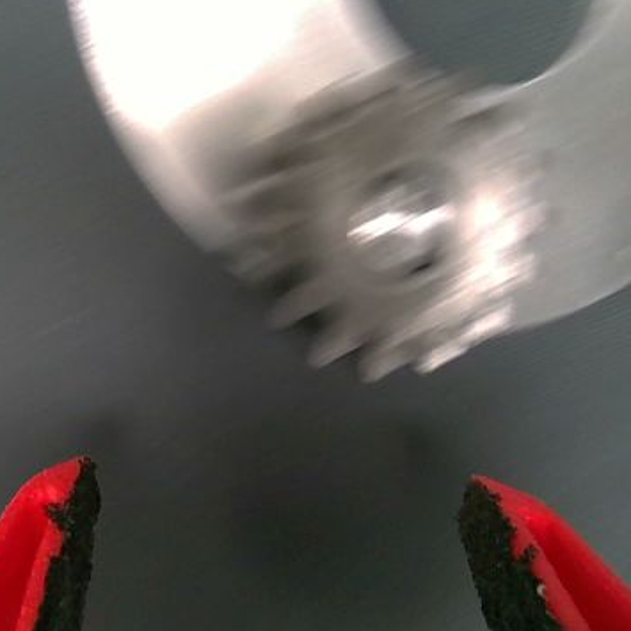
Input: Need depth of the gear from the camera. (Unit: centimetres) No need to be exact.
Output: 12 cm
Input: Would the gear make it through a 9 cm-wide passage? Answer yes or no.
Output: Yes
